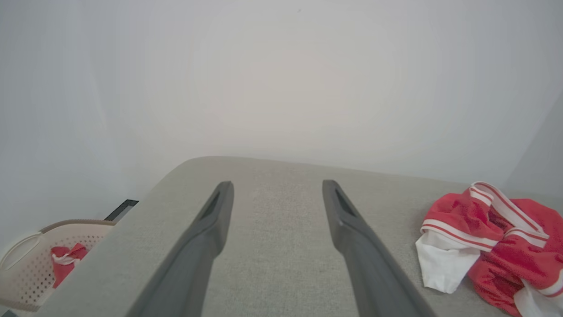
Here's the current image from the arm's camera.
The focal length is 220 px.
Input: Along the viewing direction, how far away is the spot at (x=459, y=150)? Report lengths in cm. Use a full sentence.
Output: As far as I can tell, the spot at (x=459, y=150) is 67.9 centimetres from the camera.
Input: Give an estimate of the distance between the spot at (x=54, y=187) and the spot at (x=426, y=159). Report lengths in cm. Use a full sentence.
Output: As the crow flies, the spot at (x=54, y=187) to the spot at (x=426, y=159) is 106.8 centimetres.
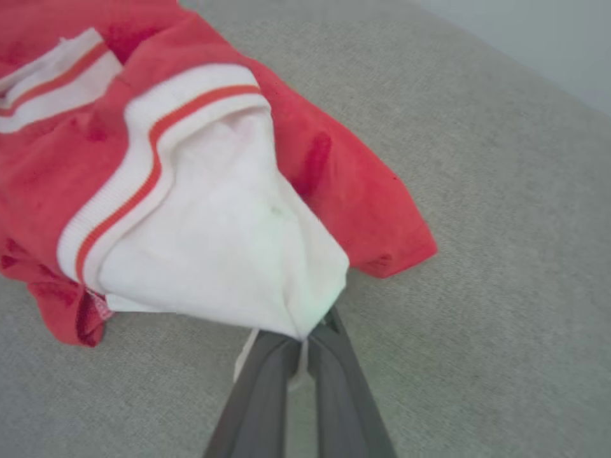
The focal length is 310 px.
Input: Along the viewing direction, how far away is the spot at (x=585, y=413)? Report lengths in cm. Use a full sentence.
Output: As far as I can tell, the spot at (x=585, y=413) is 16.4 centimetres from the camera.
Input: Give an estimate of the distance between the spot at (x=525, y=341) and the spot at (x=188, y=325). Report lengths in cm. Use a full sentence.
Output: As the crow flies, the spot at (x=525, y=341) to the spot at (x=188, y=325) is 18.1 centimetres.
